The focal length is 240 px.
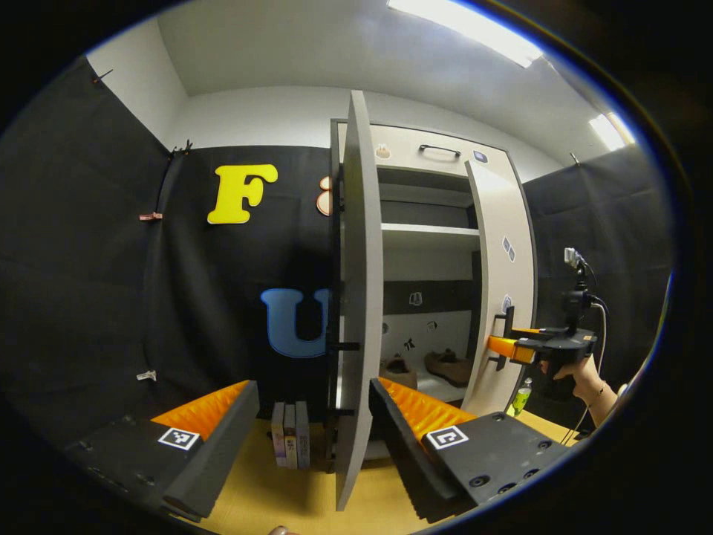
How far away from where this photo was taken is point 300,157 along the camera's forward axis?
0.936m

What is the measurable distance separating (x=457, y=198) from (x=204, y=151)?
3.612 feet

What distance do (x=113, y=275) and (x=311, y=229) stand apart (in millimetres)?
773

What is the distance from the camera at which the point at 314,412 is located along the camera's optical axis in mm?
777

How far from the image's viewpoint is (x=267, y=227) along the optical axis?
2.807ft

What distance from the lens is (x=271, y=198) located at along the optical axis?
875 mm

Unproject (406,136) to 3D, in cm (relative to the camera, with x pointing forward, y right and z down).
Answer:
(51.7, 14.5, -37.7)

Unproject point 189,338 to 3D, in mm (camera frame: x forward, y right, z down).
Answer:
(719, -637, 318)

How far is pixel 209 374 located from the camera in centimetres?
72.5

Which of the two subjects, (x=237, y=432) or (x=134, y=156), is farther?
(x=134, y=156)

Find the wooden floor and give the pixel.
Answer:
(284, 498)

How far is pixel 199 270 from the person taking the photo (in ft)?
2.497

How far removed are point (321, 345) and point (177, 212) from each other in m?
0.854

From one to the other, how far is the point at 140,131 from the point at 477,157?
4.019 ft

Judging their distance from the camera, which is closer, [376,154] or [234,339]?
[376,154]

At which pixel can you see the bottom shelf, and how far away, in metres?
[433,386], 0.550 metres

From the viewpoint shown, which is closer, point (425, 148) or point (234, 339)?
point (425, 148)

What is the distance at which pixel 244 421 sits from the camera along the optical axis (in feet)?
0.309

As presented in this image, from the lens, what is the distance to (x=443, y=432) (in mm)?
69

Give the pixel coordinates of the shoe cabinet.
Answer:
(425, 223)
